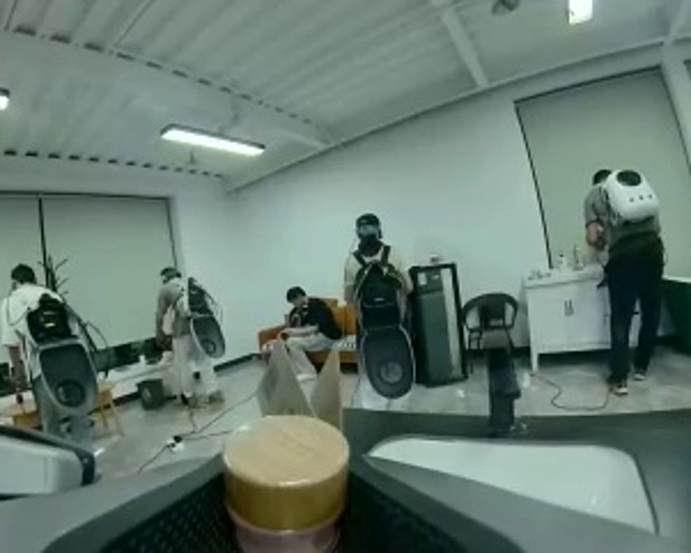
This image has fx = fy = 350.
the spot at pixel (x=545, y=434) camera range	0.5 metres
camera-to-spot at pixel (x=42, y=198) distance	3.0 metres
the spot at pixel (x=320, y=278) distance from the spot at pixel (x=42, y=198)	3.5 metres
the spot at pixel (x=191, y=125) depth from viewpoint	3.3 metres
